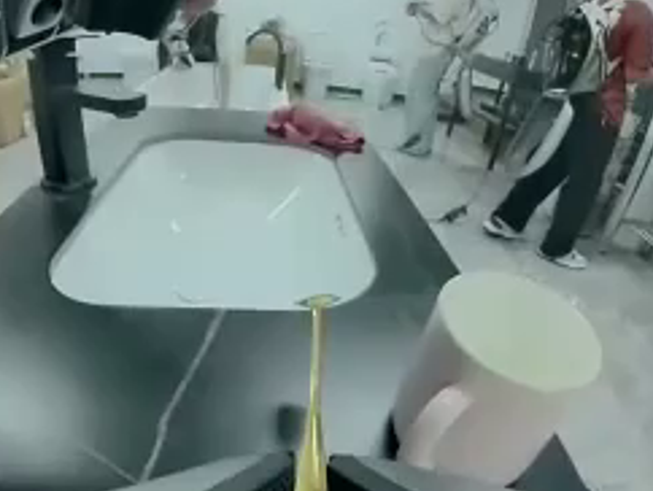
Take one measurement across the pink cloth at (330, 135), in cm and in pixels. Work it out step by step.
Physical size ~ 16.6 cm
Edge pixels: (273, 113), (361, 148)
Size in pixels = sqrt((361 - 273)**2 + (148 - 113)**2) = 95 px
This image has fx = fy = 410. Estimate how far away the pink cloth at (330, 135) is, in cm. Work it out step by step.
Distance = focal length * physical size / size in pixels = 410 * 16.6 / 95 = 71.6 cm
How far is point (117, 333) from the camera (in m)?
0.267
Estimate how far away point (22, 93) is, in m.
2.491
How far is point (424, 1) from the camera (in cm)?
247.3
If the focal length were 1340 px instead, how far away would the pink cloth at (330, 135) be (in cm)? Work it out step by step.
Distance = focal length * physical size / size in pixels = 1340 * 16.6 / 95 = 234.1 cm
